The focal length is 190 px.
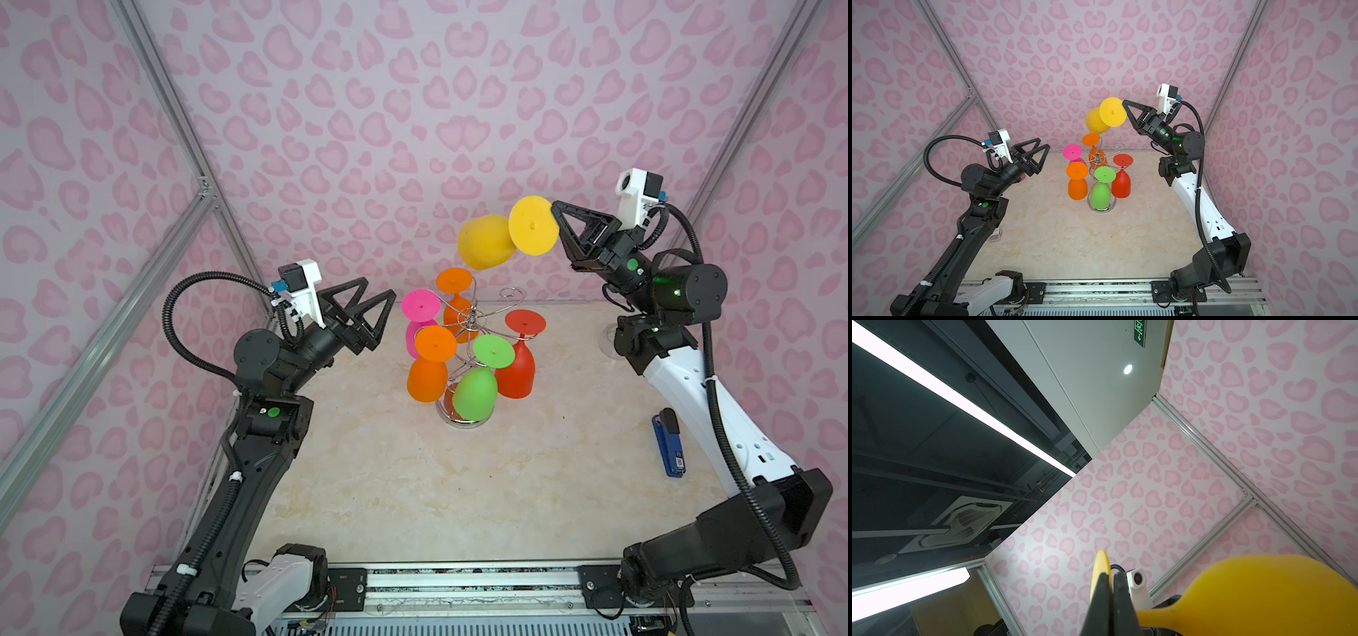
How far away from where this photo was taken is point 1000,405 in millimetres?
2429

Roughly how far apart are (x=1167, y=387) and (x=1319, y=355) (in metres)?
0.460

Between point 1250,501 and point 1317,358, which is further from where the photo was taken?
point 1250,501

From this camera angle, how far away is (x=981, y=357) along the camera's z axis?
172.5 cm

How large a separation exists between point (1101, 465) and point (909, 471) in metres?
2.168

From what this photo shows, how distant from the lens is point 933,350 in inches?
66.24

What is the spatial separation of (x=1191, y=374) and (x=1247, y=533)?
1.927ft

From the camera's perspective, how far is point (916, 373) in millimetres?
1126

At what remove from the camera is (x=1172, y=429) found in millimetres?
827

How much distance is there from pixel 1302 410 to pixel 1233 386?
0.551 feet

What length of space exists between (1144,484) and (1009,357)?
1.928m

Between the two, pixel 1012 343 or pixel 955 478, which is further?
pixel 955 478

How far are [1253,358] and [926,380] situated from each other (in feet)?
5.408

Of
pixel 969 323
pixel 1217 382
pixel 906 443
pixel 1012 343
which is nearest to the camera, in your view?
pixel 1217 382

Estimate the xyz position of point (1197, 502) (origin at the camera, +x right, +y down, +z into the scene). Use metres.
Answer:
(0.378, 0.095, 0.762)

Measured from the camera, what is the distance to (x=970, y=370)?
196.9 cm

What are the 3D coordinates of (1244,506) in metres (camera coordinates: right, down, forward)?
(0.532, 0.100, 0.708)

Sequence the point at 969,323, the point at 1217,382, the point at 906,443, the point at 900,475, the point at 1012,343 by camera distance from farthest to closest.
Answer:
the point at 906,443 > the point at 900,475 > the point at 969,323 > the point at 1012,343 > the point at 1217,382

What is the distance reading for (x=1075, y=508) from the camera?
84.5cm

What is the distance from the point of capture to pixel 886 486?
2.031 m

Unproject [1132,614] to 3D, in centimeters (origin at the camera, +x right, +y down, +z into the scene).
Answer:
(1.0, 4.5, 6.8)

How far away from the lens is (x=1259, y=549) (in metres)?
0.697

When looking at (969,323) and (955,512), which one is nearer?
(969,323)
